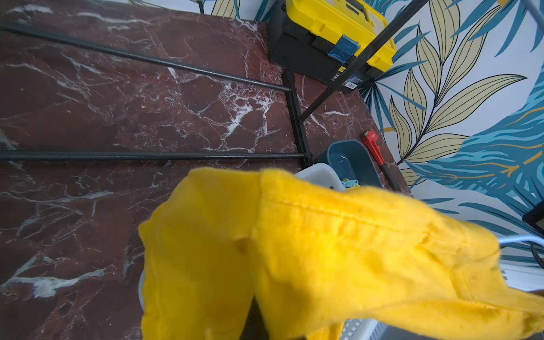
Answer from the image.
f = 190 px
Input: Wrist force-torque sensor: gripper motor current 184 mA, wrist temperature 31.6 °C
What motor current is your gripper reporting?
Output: 184 mA
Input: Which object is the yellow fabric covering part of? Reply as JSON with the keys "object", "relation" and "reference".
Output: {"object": "yellow fabric", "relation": "on top of", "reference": "white basket"}
Input: Depth ordering question: the tabletop seen at column 117, row 103 in front of the dark teal bin seen at column 353, row 158 relative to the camera? Return a boolean.
Output: True
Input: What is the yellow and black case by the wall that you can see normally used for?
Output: Storing and carrying tools
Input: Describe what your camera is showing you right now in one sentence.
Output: A piece of yellow fabric is in the foreground over a white container, on a dark red marble-patterned surface with black bars, a teal bin, a yellow and black case and a leaf-patterned wall behind.
